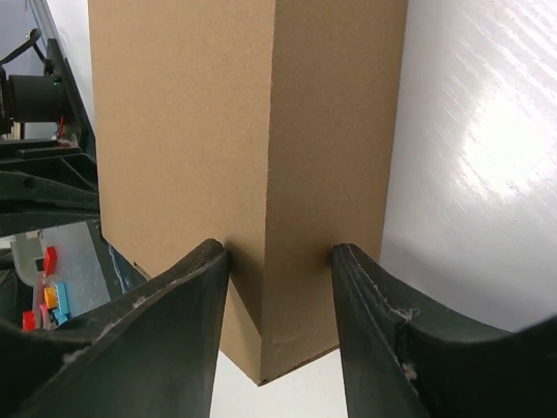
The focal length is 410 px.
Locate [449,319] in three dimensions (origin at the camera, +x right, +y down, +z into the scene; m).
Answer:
(0.032, 0.021, 0.076)

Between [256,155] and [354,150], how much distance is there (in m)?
0.04

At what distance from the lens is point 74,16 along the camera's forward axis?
1.622 ft

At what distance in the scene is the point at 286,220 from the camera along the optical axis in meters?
0.14

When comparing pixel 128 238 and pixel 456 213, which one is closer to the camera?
pixel 456 213

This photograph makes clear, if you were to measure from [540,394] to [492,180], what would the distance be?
10.7 cm

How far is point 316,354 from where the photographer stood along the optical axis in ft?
0.53

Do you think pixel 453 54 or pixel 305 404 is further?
pixel 305 404

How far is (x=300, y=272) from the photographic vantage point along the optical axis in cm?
14.5

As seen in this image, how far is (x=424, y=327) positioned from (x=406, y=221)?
0.305ft

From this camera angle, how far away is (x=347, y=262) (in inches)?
4.66

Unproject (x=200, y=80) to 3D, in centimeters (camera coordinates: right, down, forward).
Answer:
(-2.9, -4.9, 15.2)

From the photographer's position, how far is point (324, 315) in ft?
0.52

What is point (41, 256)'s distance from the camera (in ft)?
3.09

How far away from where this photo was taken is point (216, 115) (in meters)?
0.15

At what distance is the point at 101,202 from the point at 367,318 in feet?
0.76

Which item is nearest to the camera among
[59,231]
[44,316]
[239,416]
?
[239,416]
